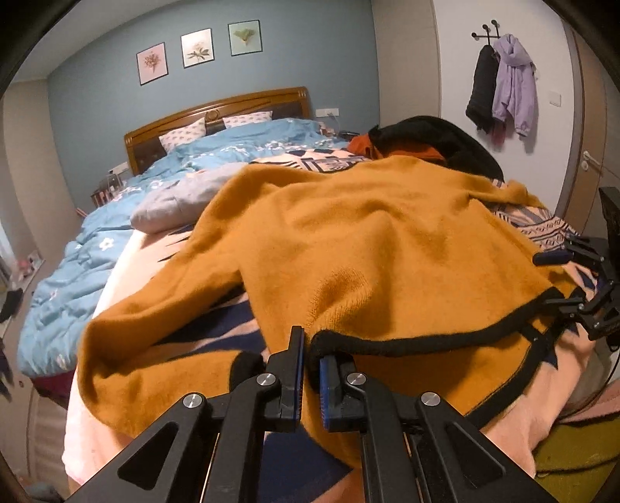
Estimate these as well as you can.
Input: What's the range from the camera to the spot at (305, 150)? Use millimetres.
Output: Approximately 640 mm.
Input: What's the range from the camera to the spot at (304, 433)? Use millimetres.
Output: Approximately 133 mm.
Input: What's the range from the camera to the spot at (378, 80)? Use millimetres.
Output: Approximately 1953 mm.
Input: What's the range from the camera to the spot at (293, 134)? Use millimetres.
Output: Approximately 1554 mm.
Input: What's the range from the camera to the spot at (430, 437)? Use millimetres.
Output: Approximately 48 mm.
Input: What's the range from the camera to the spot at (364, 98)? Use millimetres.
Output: Approximately 2076 mm.
